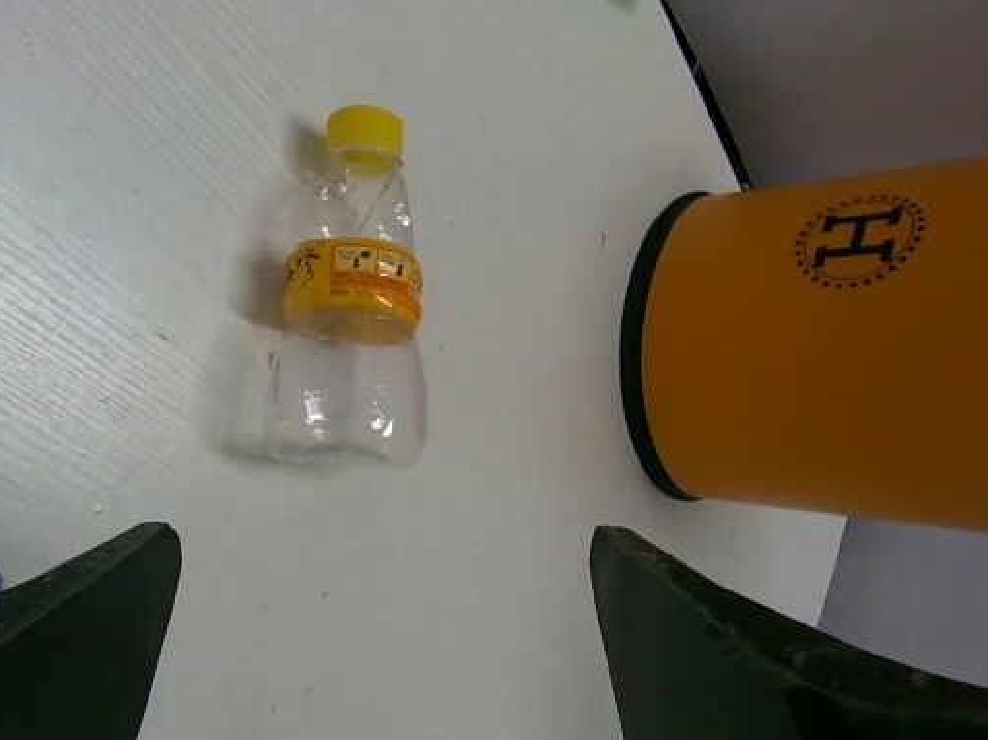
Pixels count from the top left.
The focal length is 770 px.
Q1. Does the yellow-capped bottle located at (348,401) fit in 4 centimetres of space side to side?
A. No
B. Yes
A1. A.

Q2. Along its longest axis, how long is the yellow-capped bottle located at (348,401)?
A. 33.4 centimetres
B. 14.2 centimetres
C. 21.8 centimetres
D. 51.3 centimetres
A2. B.

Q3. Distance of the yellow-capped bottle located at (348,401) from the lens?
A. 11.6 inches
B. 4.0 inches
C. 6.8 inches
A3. A.

